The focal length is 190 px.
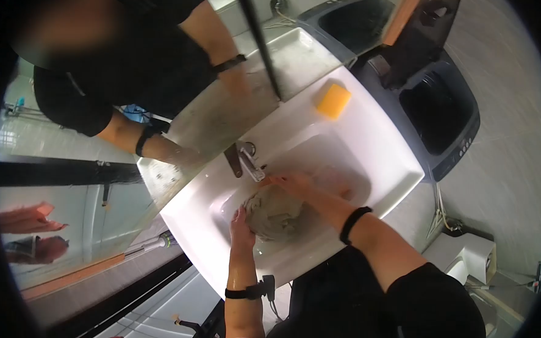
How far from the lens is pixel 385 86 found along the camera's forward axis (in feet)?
1.44

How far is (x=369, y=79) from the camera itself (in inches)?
18.26

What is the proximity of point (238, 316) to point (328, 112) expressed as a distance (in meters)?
0.60

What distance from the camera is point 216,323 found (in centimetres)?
46.4

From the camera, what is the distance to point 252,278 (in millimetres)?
409

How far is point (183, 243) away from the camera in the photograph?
0.58 m

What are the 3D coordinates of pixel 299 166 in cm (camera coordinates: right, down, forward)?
(9.3, -0.8, 59.2)

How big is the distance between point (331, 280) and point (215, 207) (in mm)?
429

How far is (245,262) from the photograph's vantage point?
42.0cm

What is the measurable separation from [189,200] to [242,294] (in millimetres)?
350

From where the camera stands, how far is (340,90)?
1.683 feet

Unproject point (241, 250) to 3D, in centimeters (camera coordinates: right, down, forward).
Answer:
(-7.5, 20.4, 43.3)

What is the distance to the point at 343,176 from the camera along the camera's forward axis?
0.55 meters

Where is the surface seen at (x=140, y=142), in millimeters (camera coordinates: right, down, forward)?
(-347, -72, 408)

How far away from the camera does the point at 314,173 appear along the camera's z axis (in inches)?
22.85
